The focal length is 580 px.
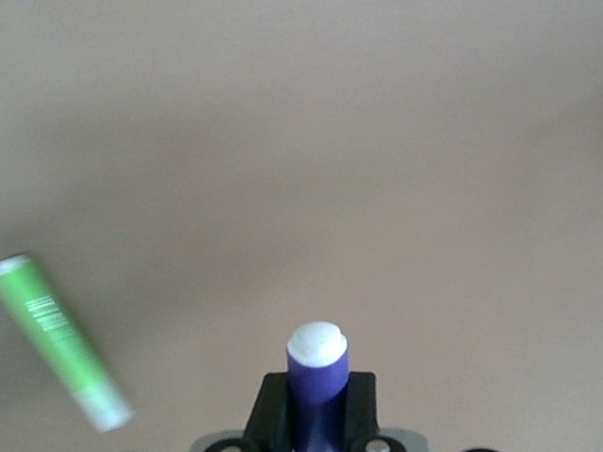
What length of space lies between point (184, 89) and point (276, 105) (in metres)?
0.056

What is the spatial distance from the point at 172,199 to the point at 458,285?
0.698 feet

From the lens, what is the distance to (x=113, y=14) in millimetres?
333

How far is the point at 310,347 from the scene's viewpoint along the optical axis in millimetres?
144

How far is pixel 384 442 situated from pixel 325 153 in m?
0.270

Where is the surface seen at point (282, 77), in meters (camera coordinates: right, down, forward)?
(-0.012, -0.093, 0.356)

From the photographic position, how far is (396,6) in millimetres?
351

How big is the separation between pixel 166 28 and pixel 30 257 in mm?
164

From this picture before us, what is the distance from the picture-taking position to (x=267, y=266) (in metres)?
0.395

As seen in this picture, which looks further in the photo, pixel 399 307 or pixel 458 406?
pixel 458 406

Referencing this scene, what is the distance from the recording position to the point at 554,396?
1.538ft

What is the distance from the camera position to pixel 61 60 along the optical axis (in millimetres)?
337

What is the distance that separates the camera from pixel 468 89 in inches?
14.76

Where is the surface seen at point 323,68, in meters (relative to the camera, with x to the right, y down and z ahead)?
(0.014, -0.099, 0.358)

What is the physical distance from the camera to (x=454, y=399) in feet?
1.488

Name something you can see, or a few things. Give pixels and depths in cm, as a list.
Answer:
- light green pen (60, 340): 38.2 cm

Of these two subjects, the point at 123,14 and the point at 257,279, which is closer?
the point at 123,14

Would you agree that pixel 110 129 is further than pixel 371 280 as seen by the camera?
No
